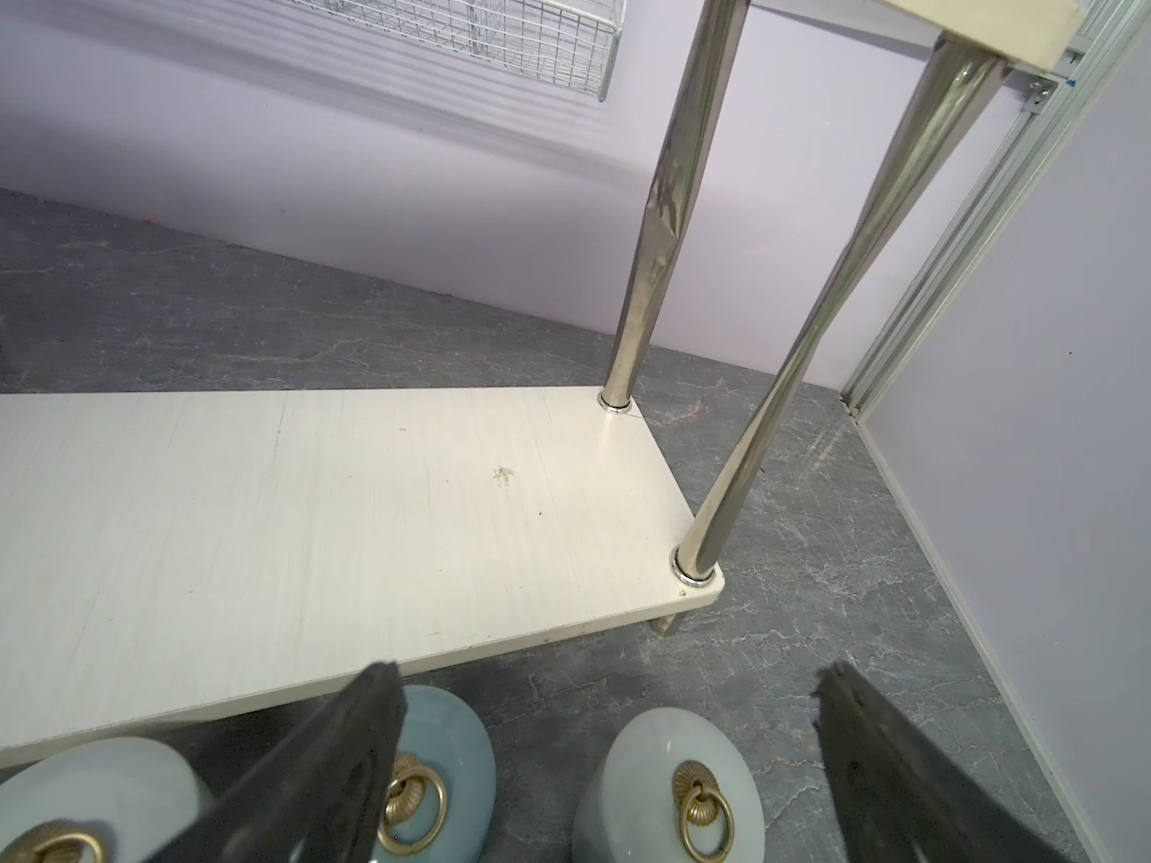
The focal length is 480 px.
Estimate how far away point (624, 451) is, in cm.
39.3
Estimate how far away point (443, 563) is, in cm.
28.4
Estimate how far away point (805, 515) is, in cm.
49.6
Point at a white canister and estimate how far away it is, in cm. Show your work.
Location: (674, 765)
Edges: (588, 785), (754, 785)
Span in the image = 754 − 588 = 166 px
Real span ≈ 7.6 cm
Depth = focal length × real span ÷ span in the image = 480 × 7.6 ÷ 166 = 22.0 cm
